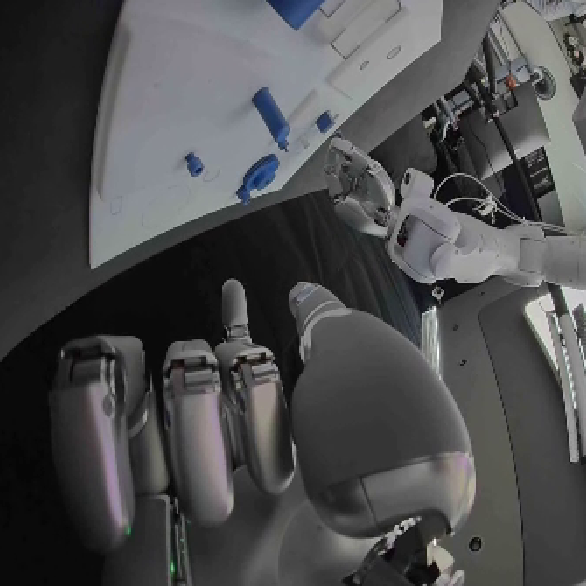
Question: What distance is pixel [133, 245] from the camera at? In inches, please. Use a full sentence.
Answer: Seen from the camera, pixel [133, 245] lies at a depth of 9.6 in.

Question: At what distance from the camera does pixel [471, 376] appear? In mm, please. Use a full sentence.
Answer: Pixel [471, 376] has a depth from the camera of 1587 mm.

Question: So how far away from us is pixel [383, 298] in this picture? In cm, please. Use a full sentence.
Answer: The distance between the lens and pixel [383, 298] is 198.4 cm.

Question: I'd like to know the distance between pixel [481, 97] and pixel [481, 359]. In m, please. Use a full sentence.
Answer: The actual distance between pixel [481, 97] and pixel [481, 359] is close to 1.765 m.

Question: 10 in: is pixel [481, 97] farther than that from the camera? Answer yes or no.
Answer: Yes.

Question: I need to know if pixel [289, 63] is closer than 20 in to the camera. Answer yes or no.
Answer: Yes.

